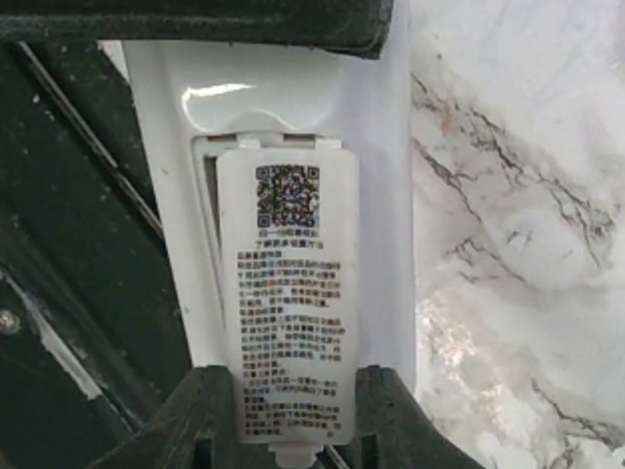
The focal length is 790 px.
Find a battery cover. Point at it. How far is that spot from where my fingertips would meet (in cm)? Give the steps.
Where the fingertips would meet: pixel (298, 383), depth: about 14.9 cm
Battery cover: pixel (292, 296), depth: about 13.9 cm
Ahead = object depth - fingertip depth = 13.9 - 14.9 = -1.0 cm
Right of the fingertips: about -0.1 cm
Down from the fingertips: about -1.7 cm
Distance = sqrt(ahead^2 + right^2 + down^2) = sqrt((-1.0)^2 + (-0.1)^2 + (-1.7)^2) = 2.0 cm
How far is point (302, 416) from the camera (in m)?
0.15
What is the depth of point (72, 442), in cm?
34.7
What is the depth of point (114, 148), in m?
0.32
